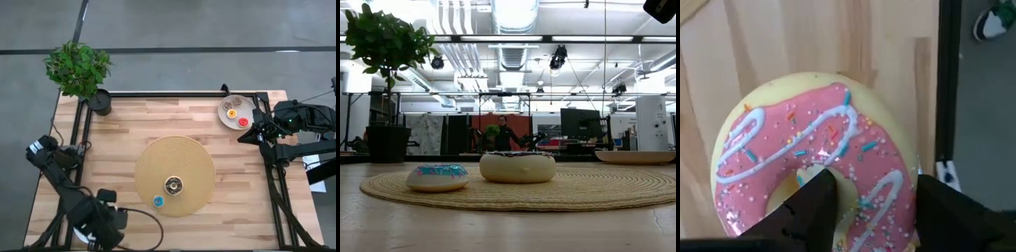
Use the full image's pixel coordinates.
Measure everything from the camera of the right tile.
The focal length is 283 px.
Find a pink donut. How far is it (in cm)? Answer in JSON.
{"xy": [771, 139], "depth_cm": 9.4}
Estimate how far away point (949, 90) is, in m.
0.280
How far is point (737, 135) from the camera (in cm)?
9.6
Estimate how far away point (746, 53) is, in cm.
25.1
